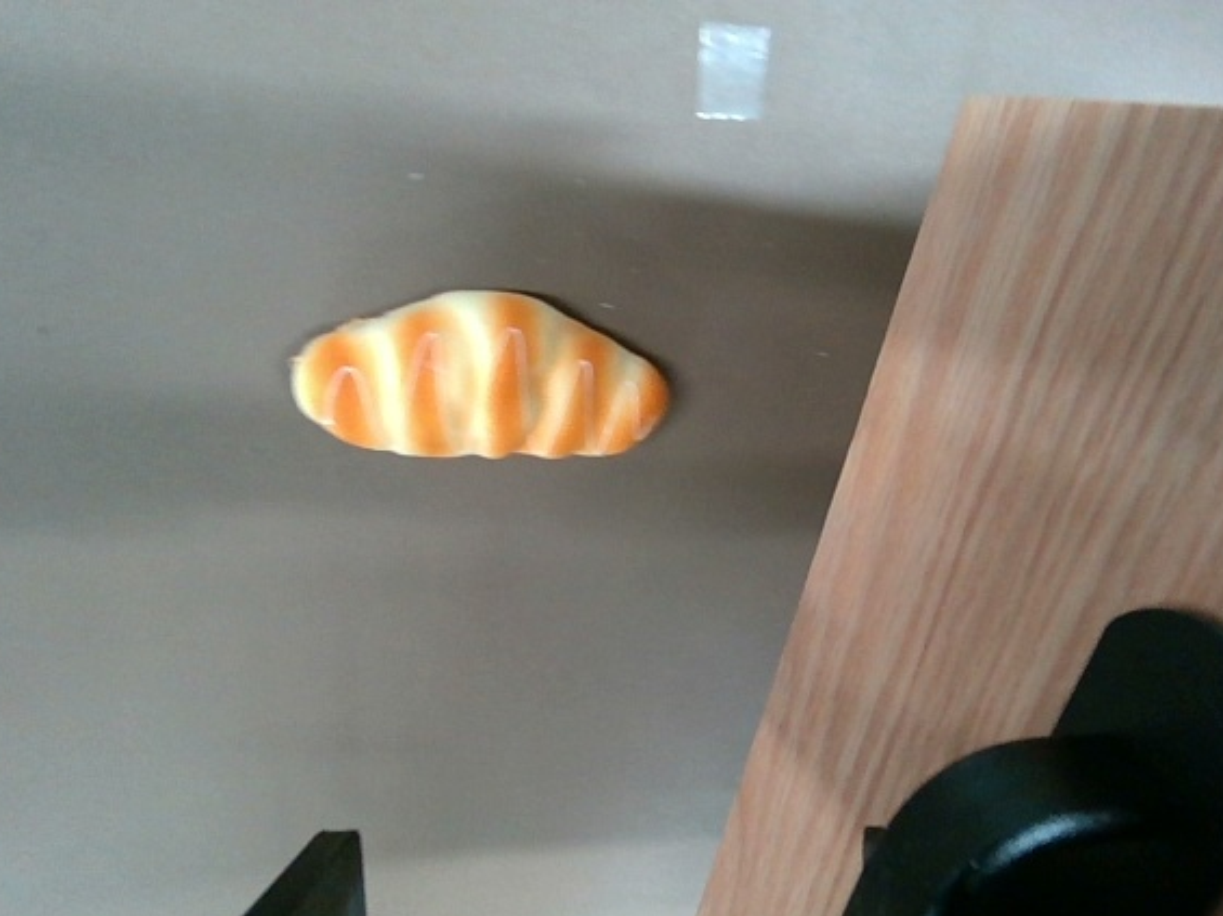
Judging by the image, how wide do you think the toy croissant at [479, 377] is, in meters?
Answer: 0.059 m
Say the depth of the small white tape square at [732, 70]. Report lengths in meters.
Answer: 0.302 m
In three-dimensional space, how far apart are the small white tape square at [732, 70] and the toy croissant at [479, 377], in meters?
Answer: 0.144 m
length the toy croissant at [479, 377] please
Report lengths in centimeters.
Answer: 13.5 cm
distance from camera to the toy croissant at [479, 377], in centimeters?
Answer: 29.4 cm
